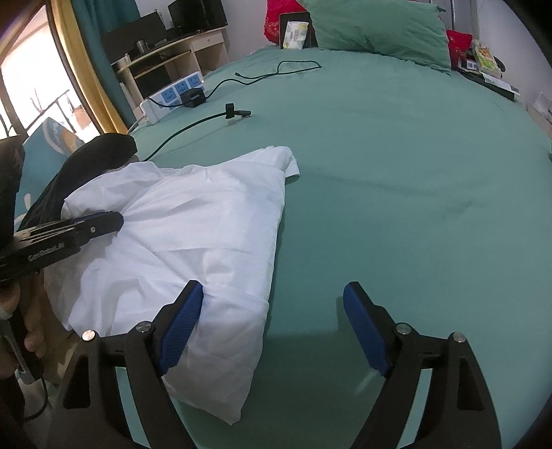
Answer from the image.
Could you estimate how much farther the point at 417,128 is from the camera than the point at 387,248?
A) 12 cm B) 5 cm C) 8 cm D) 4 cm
C)
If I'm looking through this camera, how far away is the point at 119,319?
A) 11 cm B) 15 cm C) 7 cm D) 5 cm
A)
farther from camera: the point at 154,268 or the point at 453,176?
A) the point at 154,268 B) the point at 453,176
B)
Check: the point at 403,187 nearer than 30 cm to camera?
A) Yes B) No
A)
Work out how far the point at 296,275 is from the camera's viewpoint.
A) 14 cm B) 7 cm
A)
